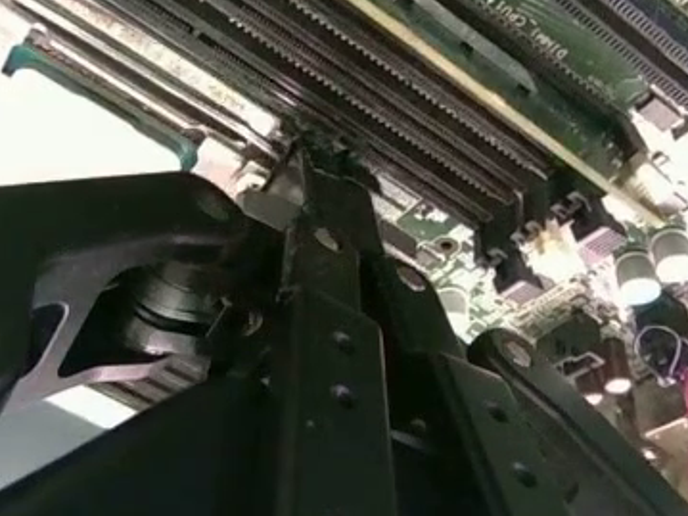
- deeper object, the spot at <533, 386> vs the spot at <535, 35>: spot at <535, 35>
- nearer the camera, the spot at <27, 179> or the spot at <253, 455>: spot at <253, 455>
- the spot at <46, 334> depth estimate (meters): 0.090
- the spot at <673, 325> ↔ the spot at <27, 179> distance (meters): 0.146
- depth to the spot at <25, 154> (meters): 0.157
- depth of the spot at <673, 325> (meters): 0.174
